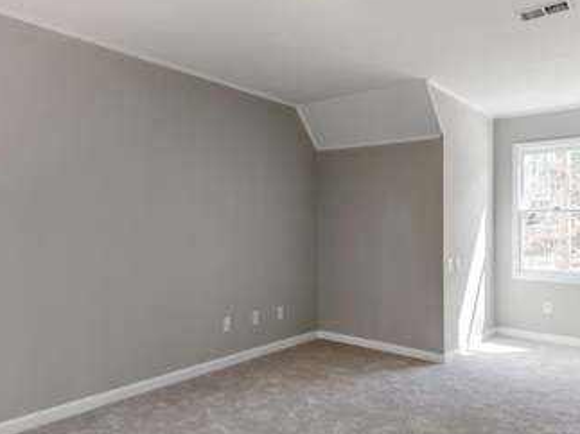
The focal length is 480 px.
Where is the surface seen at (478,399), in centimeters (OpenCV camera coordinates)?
(139, 136, 364)

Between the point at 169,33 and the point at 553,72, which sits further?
the point at 553,72

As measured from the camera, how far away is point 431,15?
9.72 feet

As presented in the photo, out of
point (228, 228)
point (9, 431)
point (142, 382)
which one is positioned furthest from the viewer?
point (228, 228)

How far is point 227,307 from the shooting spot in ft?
14.2

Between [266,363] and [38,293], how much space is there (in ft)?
7.15

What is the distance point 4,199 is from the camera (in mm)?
2855

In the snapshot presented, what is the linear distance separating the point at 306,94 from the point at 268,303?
2.07 metres

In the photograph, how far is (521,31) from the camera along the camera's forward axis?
3.22m

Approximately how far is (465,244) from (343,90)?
78.4 inches

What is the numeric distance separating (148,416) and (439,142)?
11.2 ft

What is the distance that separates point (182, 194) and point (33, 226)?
48.5 inches

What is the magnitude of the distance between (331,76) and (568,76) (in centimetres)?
196

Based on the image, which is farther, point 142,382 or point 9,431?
point 142,382

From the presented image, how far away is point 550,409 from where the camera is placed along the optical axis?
344 cm

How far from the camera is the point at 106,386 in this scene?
11.0 ft

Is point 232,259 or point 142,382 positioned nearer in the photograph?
point 142,382

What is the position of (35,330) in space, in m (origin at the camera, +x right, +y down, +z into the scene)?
(-1.63, 0.73, 2.98)

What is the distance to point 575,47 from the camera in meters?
3.52

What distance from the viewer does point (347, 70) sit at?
13.1ft

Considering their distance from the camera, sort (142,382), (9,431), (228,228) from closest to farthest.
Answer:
(9,431)
(142,382)
(228,228)

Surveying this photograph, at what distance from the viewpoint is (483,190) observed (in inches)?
214

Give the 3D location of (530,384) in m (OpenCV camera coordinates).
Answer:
(1.93, 1.36, 3.97)
